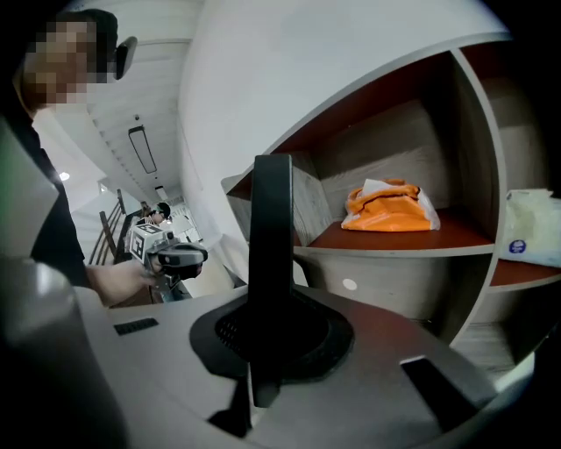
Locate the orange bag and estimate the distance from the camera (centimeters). (386, 206), 18.8 cm
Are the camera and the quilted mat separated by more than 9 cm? Not in view
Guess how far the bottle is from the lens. Bottle not visible
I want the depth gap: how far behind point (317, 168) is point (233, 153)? 26.6 cm
